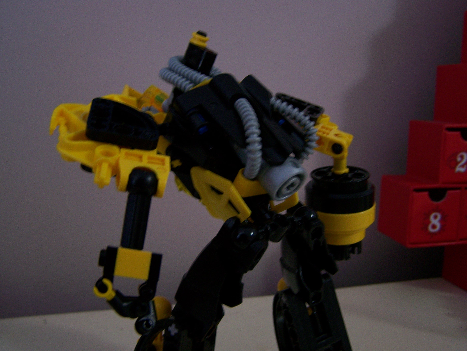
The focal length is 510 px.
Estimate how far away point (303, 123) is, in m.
0.193
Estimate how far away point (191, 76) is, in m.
0.216
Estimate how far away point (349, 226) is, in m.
0.218
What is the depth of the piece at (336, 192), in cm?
22.3
